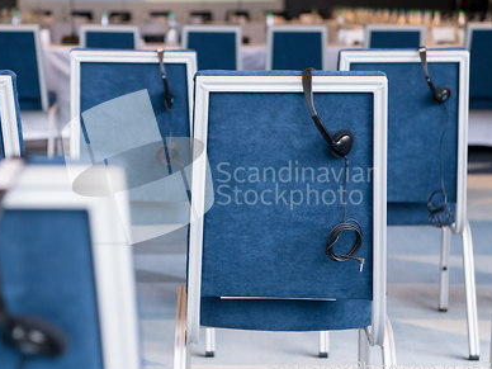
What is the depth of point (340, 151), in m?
1.058
